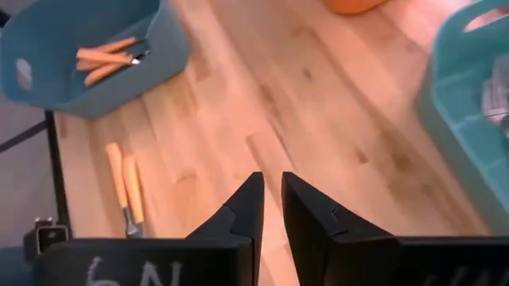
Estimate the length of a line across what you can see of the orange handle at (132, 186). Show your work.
True size ≈ 10.6 cm
Edge pixels: (128, 156), (137, 222)
Apparent size = √((137 - 128)² + (222 - 156)²) = 67 px
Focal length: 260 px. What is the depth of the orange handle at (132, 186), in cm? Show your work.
Distance from the camera = focal length · true size / apparent size = 260 · 10.6 / 67 = 41.1 cm
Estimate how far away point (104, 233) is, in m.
0.39
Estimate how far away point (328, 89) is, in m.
0.37
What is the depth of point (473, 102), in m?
0.31
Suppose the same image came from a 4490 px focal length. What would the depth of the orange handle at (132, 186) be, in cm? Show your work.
Distance from the camera = focal length · true size / apparent size = 4490 · 10.6 / 67 = 710.4 cm
